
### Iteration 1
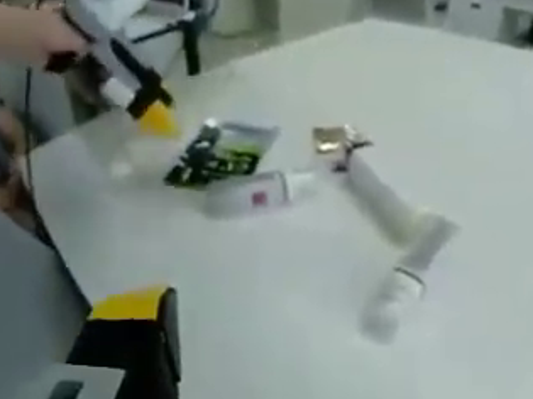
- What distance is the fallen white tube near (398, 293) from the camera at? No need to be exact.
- That's 26 cm.
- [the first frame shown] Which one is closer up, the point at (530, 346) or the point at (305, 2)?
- The nearer one is the point at (530, 346).
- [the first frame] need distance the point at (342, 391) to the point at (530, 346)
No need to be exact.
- 15 cm or so.

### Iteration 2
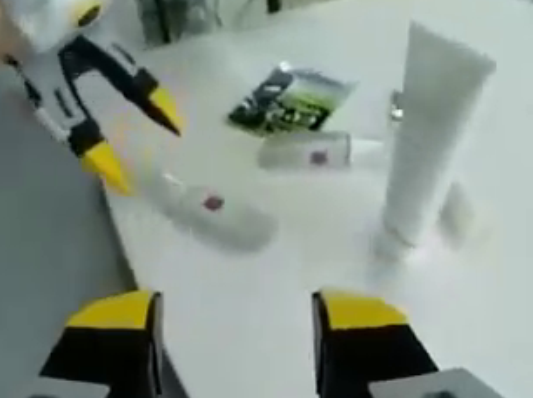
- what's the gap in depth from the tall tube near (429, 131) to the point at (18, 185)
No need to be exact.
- The gap is 18 cm.
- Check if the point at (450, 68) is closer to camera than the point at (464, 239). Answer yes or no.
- Yes.
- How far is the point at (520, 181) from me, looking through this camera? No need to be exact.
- I'd estimate 34 cm.

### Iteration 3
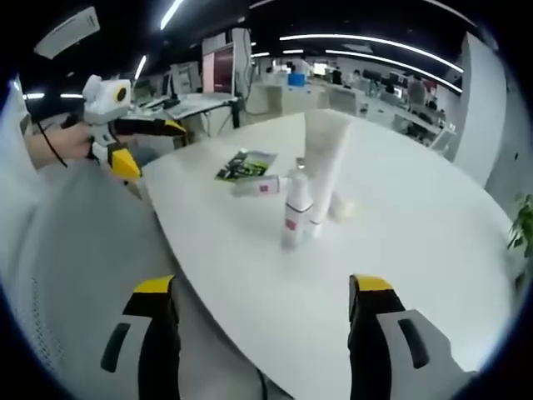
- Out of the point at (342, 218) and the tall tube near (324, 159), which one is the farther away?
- The point at (342, 218) is further.
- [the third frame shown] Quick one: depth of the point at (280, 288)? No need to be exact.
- I'd say 21 cm.

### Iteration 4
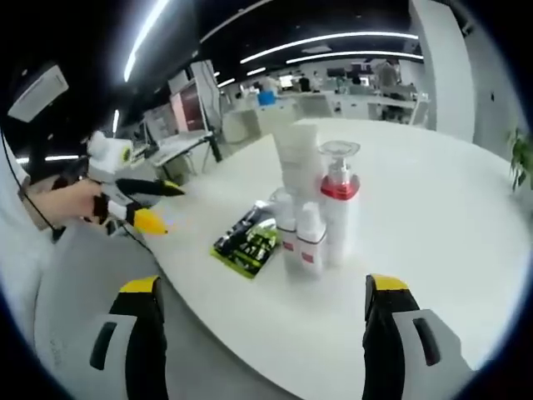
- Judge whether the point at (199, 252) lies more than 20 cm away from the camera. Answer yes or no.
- Yes.
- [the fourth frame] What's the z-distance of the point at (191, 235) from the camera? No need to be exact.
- 37 cm or so.
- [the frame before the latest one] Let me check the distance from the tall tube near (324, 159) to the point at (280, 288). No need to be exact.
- Roughly 17 cm.
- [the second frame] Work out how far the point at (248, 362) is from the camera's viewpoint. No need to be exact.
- Estimated at 25 cm.
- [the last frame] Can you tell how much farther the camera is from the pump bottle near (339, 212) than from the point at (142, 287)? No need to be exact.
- The gap is 10 cm.
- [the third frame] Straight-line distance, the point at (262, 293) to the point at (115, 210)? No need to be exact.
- I get 42 cm.
